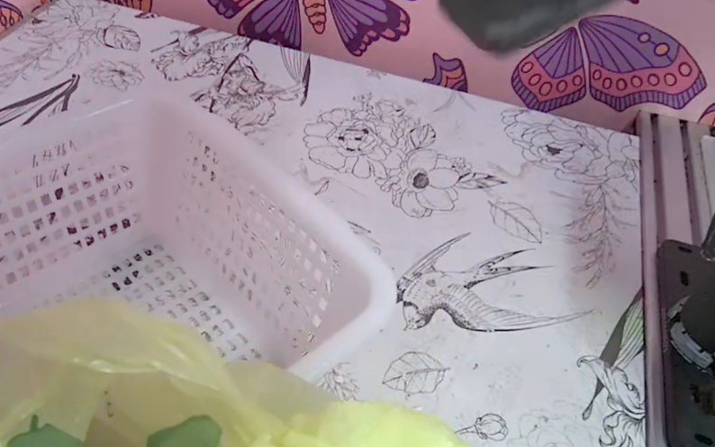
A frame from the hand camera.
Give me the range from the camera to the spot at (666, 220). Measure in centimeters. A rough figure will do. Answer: 60 centimeters
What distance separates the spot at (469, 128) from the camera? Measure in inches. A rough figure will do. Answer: 27 inches
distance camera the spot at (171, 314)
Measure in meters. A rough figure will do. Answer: 0.44 meters
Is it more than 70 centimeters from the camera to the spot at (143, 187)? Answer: no
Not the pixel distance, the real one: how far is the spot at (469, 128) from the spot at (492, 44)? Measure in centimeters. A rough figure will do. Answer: 57 centimeters
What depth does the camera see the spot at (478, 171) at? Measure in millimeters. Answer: 619 millimeters
